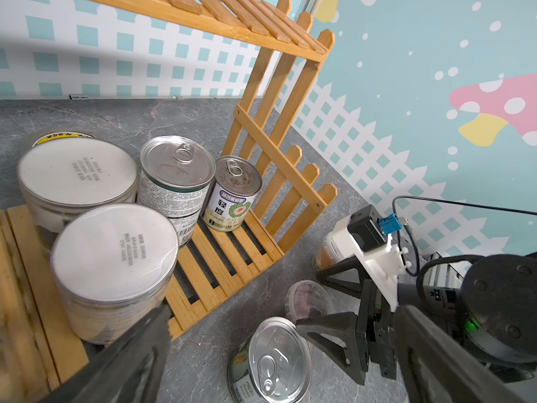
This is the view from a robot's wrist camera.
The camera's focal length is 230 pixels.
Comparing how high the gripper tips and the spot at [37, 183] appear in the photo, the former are lower.
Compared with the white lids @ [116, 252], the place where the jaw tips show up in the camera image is lower.
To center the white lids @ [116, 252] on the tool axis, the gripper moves 0.127m left and 0.034m down.
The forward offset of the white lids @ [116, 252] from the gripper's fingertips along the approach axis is 0.080m.
